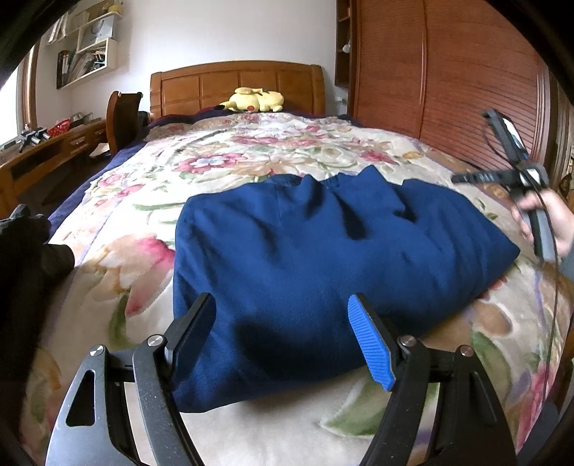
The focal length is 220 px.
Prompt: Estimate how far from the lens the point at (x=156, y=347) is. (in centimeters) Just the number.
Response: 6.4

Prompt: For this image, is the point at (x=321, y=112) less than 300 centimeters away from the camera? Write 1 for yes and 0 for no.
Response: 1

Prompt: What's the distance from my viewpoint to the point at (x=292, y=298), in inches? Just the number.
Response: 5.4

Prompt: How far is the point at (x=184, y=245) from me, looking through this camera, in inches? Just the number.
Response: 7.5

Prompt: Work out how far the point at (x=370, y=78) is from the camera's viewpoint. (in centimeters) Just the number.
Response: 113.5

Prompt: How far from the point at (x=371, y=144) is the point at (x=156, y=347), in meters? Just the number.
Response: 0.957

